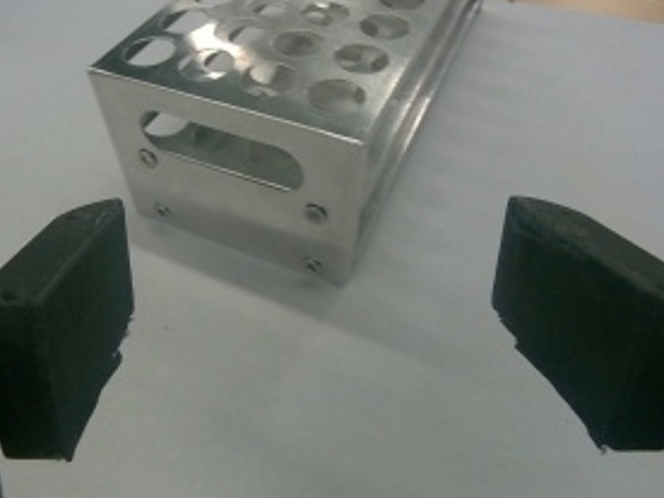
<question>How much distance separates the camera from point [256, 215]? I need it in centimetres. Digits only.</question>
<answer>19.5</answer>
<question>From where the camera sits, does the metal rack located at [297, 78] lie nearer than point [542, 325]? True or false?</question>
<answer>False.</answer>
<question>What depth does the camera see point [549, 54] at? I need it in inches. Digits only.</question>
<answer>12.6</answer>
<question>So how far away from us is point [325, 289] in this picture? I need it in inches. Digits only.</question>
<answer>8.2</answer>
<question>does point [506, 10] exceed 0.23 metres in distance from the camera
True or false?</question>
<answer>True.</answer>
